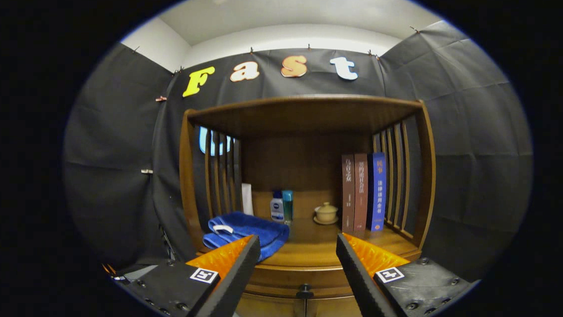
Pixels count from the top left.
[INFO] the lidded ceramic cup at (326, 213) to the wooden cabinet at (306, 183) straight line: 16.1 centimeters.
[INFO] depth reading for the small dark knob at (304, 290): 24.2 centimeters.
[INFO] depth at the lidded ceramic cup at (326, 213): 48.9 centimeters.
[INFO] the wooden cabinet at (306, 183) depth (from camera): 60.8 centimeters.
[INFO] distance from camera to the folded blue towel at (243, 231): 34.8 centimeters.
